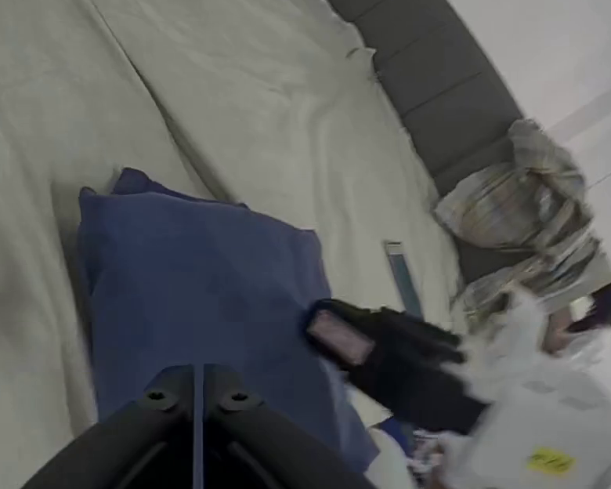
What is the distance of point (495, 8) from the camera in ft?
6.40

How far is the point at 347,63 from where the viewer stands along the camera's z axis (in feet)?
2.97

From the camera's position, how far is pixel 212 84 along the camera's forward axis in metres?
0.39

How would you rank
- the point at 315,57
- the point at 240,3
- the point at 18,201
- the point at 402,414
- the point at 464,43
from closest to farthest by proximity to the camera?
the point at 18,201
the point at 402,414
the point at 240,3
the point at 315,57
the point at 464,43

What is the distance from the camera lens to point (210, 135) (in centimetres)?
35.3

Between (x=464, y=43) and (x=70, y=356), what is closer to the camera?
(x=70, y=356)

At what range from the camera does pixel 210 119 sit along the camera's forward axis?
363mm

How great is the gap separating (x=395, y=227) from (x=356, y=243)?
189 millimetres

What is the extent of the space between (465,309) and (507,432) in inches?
24.95

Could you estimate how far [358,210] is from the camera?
60.9cm

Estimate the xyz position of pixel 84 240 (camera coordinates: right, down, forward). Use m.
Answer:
(-0.106, 0.000, 0.200)

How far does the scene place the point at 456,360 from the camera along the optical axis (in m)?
0.26

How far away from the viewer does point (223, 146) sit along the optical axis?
0.36m

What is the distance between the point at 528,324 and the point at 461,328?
1.973 ft

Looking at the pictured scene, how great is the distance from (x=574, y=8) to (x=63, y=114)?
2956 mm

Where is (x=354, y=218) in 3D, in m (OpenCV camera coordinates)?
(0.064, -0.033, 0.585)

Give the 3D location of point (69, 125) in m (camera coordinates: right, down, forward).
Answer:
(-0.132, -0.065, 0.220)

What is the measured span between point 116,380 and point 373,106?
2.683 ft

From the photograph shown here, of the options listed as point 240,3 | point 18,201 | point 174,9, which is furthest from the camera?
point 240,3

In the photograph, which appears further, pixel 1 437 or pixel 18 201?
pixel 18 201

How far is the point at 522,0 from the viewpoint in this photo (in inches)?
77.03

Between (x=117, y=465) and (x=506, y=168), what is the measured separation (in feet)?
3.05

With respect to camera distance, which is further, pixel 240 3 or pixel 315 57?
pixel 315 57
